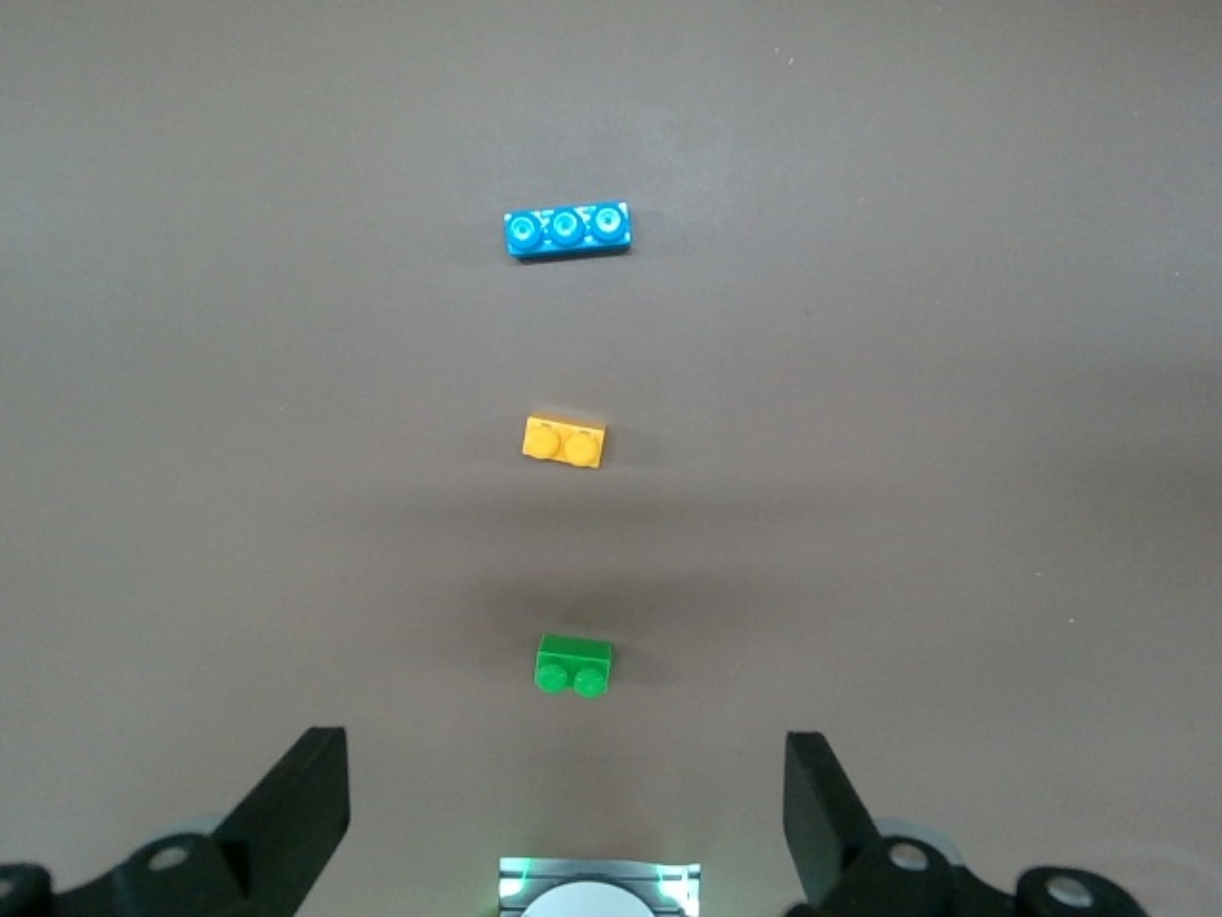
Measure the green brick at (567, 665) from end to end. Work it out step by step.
Actual size ≈ 6.2 cm
Opposite edges: (538, 662), (610, 671)
Size in the image = sqrt((610 - 538)^2 + (671 - 662)^2) = 73 px
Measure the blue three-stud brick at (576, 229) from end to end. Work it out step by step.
Actual size ≈ 9.3 cm
Opposite edges: (507, 236), (630, 224)
Size in the image = sqrt((630 - 507)^2 + (236 - 224)^2) = 124 px
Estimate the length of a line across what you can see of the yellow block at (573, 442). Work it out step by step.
Actual size ≈ 6.2 cm
Opposite edges: (526, 434), (603, 448)
Size in the image = sqrt((603 - 526)^2 + (448 - 434)^2) = 78 px
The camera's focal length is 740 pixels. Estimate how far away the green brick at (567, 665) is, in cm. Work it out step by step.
Depth = focal length * actual size / size in the image = 740 * 6.2 / 73 = 62.8 cm
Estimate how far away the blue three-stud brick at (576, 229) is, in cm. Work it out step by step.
Depth = focal length * actual size / size in the image = 740 * 9.3 / 124 = 55.5 cm
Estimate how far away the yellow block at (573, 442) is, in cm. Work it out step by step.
Depth = focal length * actual size / size in the image = 740 * 6.2 / 78 = 58.8 cm
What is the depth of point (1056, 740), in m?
0.69
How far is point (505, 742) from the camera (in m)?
0.69
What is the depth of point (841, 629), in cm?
66.4
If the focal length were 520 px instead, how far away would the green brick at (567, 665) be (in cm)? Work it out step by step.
Depth = focal length * actual size / size in the image = 520 * 6.2 / 73 = 44.2 cm
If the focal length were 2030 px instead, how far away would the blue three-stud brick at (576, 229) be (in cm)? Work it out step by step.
Depth = focal length * actual size / size in the image = 2030 * 9.3 / 124 = 152.2 cm
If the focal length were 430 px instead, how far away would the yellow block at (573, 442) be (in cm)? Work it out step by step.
Depth = focal length * actual size / size in the image = 430 * 6.2 / 78 = 34.2 cm
